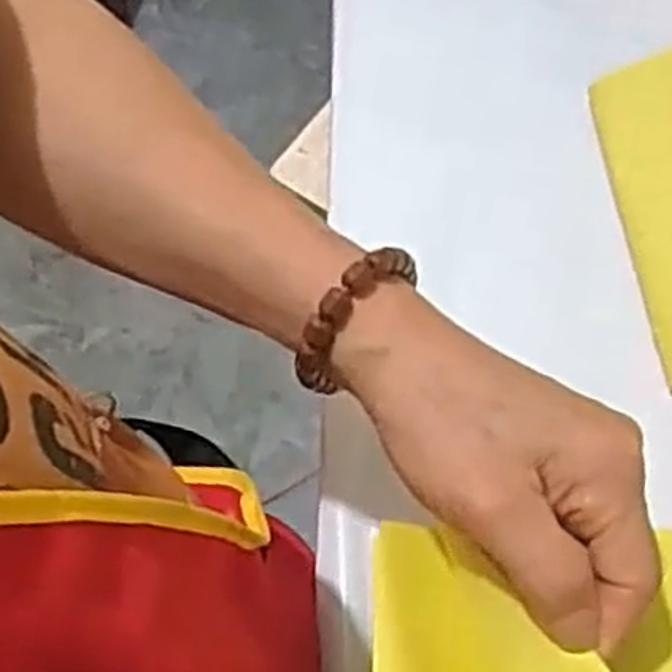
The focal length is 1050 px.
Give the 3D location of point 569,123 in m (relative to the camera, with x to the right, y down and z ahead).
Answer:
(0.127, -0.112, 0.581)

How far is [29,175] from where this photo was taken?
0.34 metres

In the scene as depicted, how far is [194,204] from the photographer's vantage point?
322 mm

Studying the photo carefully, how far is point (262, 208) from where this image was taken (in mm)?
320

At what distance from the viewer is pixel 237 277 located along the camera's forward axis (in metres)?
0.32

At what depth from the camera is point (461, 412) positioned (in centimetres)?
28.9

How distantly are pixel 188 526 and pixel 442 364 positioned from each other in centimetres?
8.8

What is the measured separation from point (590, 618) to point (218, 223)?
158 mm

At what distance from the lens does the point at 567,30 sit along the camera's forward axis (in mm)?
586

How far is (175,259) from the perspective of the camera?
0.33 meters

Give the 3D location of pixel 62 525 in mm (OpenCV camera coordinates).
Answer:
(-54, 38, 207)

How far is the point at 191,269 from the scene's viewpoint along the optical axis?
12.99 inches

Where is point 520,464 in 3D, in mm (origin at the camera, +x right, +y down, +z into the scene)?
(51, 36, 282)

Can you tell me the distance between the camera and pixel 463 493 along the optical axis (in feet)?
0.92
